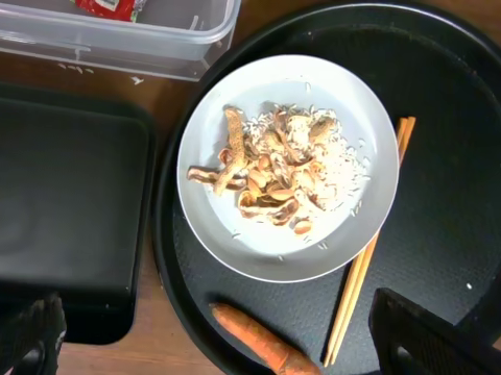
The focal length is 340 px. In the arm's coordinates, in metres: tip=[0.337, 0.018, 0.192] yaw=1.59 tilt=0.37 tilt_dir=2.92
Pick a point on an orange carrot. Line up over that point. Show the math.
Orange carrot: pixel (271, 348)
Where the gripper would land: (198, 207)
Gap right in the picture ≈ 0.065 m
Gap up in the picture ≈ -0.125 m
Picture right, in the arm's axes = (cos(yaw), sin(yaw)) = (cos(1.59), sin(1.59)) = (-0.019, 1.000)
Picture up, in the arm's axes = (-sin(yaw), cos(yaw)) = (-1.000, -0.019)
Move = gap right * picture right + gap up * picture up = 0.065 * (-0.019, 1.000) + (-0.125) * (-1.000, -0.019) = (0.124, 0.067) m
New position = tip + move = (0.337, 0.018) + (0.124, 0.067) = (0.461, 0.085) m
Length of the move = sqrt(0.124^2 + 0.067^2) = 0.141 m
Already lined up (within 0.02 m)? 0.141 >= 0.02, so no
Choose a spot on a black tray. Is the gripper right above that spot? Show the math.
Black tray: pixel (459, 258)
Where the gripper would land: (198, 207)
Gap right in the picture ≈ 0.253 m
Gap up in the picture ≈ -0.054 m
Picture right, in the arm's axes = (cos(yaw), sin(yaw)) = (cos(1.59), sin(1.59)) = (-0.019, 1.000)
Picture up, in the arm's axes = (-sin(yaw), cos(yaw)) = (-1.000, -0.019)
Move = gap right * picture right + gap up * picture up = 0.253 * (-0.019, 1.000) + (-0.054) * (-1.000, -0.019) = (0.049, 0.254) m
New position = tip + move = (0.337, 0.018) + (0.049, 0.254) = (0.386, 0.272) m
Length of the move = sqrt(0.049^2 + 0.254^2) = 0.259 m
Lined up (within 0.02 m)? 0.259 >= 0.02, so no
